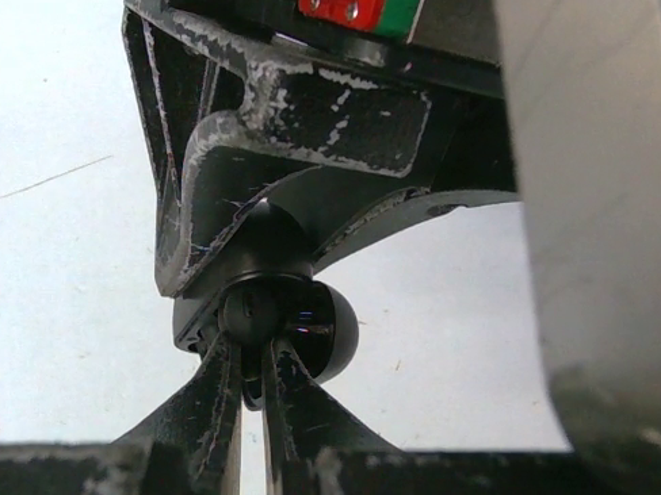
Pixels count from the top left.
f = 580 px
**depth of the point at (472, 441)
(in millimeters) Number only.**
397

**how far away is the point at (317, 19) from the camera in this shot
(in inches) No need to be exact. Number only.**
3

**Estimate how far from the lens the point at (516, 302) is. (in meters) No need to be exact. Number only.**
0.41

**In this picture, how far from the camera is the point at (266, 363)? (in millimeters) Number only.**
116

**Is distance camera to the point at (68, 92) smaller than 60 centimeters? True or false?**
True

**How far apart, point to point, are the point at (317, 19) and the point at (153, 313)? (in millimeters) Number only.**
279

